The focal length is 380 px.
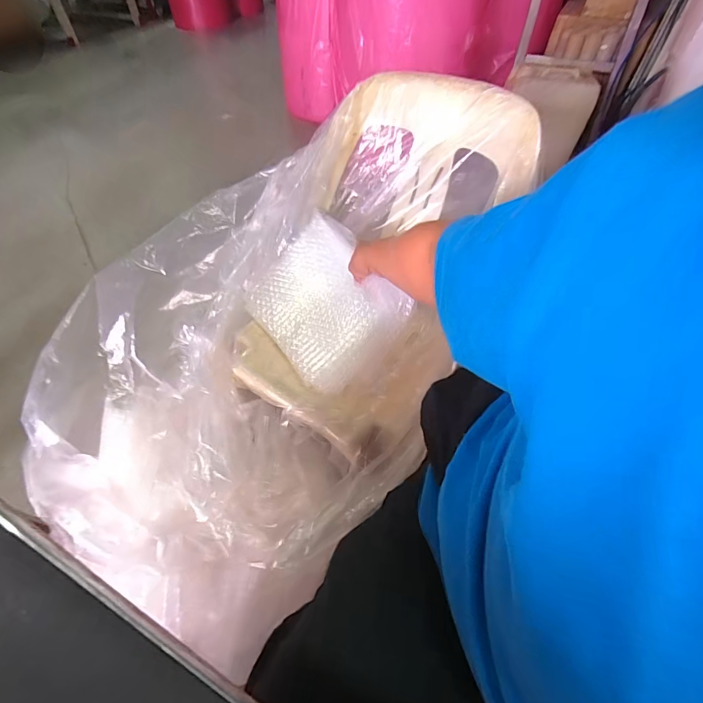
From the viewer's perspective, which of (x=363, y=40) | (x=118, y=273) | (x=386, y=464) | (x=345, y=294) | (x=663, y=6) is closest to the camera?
(x=386, y=464)

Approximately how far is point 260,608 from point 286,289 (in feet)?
1.806

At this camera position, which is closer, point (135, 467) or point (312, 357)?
point (312, 357)

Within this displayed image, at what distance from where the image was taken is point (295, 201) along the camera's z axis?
74.5 centimetres

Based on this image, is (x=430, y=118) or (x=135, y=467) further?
(x=135, y=467)

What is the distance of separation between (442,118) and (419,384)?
1.443 ft

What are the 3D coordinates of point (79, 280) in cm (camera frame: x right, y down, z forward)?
(-104.2, -27.6, 136.4)

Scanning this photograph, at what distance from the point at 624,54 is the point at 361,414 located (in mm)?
1969

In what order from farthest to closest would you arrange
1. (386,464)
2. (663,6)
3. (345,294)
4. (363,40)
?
(663,6) > (363,40) > (345,294) > (386,464)

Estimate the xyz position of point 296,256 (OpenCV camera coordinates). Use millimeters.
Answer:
(-104, -182, 695)

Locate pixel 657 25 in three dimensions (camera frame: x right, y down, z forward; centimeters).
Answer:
(122.2, -131.0, 149.4)

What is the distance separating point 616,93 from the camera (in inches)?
64.14

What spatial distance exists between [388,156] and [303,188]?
17.5 cm

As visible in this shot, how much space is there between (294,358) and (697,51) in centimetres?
130.6

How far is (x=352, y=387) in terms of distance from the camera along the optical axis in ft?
2.125

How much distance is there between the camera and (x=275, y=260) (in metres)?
0.715

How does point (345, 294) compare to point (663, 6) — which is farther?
point (663, 6)

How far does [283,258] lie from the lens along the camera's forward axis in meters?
0.706

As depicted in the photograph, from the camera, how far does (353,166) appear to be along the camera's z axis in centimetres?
72.4

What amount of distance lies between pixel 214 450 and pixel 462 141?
65.7 centimetres

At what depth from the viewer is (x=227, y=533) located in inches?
23.15

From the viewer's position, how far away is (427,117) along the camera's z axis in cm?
62.5

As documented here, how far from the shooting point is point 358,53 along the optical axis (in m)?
1.543
